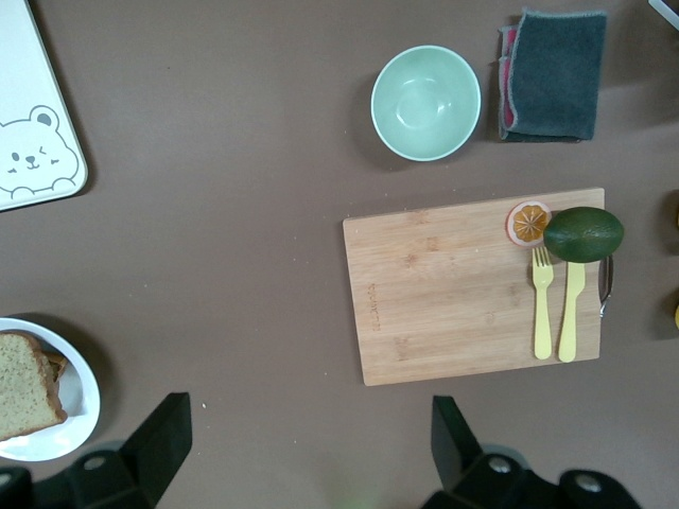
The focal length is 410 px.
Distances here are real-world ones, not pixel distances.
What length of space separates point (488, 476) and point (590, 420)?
628 mm

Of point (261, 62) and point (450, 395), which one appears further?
point (450, 395)

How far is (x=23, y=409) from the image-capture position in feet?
1.741

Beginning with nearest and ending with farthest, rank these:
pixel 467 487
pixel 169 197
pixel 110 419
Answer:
pixel 467 487 < pixel 169 197 < pixel 110 419

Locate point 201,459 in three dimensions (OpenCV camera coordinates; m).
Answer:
(-0.216, 0.311, 0.623)

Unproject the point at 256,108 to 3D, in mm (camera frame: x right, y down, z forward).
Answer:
(-105, -181, 501)

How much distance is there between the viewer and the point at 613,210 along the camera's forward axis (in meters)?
0.525

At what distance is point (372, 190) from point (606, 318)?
1.209ft

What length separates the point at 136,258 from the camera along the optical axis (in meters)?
0.548

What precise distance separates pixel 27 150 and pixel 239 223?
278 millimetres

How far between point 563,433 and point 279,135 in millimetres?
589

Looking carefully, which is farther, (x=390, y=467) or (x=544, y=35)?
(x=390, y=467)

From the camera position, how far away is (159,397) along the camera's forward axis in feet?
1.964

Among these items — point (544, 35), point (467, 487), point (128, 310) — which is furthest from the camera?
point (128, 310)

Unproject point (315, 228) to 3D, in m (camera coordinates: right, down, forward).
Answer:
(-0.034, -0.036, 0.536)

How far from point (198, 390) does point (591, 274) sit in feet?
1.855

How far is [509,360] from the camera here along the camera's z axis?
565mm

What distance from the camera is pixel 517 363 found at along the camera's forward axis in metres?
0.566

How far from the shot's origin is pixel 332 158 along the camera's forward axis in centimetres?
51.5

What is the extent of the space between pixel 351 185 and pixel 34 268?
446mm

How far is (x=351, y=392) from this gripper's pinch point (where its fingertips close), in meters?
0.450

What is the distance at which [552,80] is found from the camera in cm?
47.0

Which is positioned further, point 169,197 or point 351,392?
point 351,392

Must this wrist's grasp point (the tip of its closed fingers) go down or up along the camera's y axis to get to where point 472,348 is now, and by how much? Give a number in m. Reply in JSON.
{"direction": "down", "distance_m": 0.066}

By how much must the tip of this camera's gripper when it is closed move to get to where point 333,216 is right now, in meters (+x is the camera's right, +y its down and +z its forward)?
(0.000, -0.111, 0.368)

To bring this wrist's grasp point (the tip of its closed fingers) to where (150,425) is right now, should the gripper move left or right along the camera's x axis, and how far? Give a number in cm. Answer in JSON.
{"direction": "left", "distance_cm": 4.8}

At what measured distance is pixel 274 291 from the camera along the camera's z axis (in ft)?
1.829
